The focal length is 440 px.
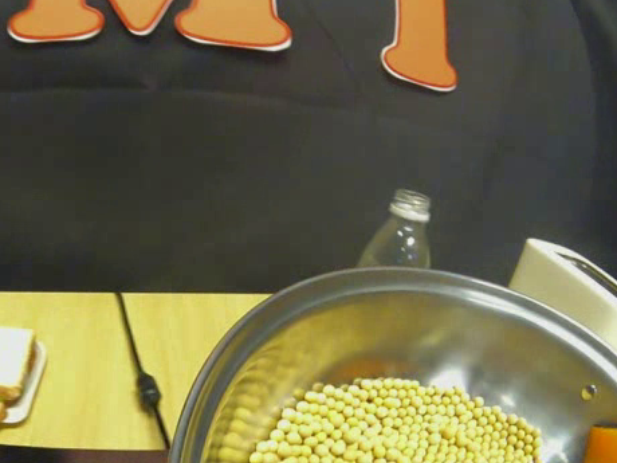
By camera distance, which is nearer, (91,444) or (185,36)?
(91,444)

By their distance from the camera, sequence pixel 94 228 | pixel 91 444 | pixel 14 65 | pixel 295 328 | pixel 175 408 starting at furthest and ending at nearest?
pixel 94 228, pixel 14 65, pixel 175 408, pixel 91 444, pixel 295 328

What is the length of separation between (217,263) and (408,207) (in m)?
0.41

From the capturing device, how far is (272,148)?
1.999ft

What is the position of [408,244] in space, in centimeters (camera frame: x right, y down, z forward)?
(7.8, 0.9, 32.3)

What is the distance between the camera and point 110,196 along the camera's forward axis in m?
0.55

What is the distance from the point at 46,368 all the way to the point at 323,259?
48.1 centimetres

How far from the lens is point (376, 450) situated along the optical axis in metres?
0.19

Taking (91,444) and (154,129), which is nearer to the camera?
(91,444)

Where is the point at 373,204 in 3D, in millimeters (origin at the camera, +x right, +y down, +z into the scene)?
(110, -51, 708)

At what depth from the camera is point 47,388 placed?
314 millimetres

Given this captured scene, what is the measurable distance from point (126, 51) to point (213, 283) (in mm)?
417

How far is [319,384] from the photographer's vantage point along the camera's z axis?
21.7 cm

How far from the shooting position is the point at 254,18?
1.697 ft

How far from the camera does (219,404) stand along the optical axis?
13.4cm

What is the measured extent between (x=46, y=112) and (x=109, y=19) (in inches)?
6.66

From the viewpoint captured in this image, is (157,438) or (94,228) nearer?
(157,438)

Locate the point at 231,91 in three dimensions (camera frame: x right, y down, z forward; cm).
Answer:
(-8.7, -21.4, 55.3)

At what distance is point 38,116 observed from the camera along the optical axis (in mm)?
467

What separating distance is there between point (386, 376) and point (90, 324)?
1.199 feet

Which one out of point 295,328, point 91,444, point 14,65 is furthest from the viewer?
point 14,65

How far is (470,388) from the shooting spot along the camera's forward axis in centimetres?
25.1

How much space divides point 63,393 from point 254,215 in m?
0.41
